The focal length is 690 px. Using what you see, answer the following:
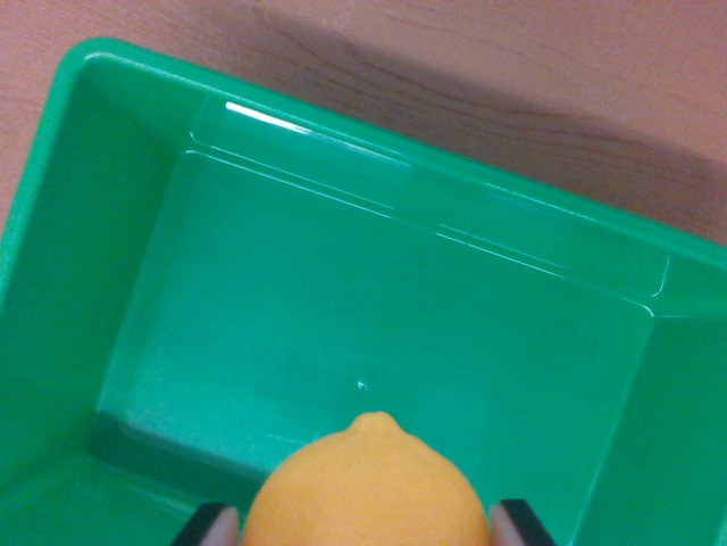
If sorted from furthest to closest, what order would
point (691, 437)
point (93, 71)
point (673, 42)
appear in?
point (673, 42), point (691, 437), point (93, 71)

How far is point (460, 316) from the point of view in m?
0.480

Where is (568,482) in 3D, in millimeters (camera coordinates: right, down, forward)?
(138, 139, 482)

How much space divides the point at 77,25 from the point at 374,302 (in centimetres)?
28.0

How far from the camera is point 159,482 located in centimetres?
48.8

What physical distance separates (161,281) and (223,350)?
0.211 ft

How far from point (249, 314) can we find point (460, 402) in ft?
0.522

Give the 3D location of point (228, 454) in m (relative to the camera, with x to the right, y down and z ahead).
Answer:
(-0.097, 0.121, 0.487)

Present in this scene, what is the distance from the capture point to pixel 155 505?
0.473 metres

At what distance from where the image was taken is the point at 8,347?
38.1 cm

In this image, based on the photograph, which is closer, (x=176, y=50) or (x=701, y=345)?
(x=701, y=345)

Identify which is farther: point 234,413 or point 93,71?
point 234,413

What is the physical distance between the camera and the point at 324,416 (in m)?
0.485

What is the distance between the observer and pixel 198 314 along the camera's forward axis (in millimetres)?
485

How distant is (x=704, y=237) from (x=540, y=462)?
0.190m

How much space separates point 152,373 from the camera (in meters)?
0.487

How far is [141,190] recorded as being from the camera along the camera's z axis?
0.452m

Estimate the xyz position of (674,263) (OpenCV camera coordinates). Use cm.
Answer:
(16.1, -0.9, 36.9)

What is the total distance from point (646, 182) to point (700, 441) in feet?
0.582

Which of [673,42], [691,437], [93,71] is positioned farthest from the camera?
[673,42]

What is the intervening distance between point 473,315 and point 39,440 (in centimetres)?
29.2

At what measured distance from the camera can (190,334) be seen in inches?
19.12

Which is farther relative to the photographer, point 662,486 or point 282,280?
point 282,280
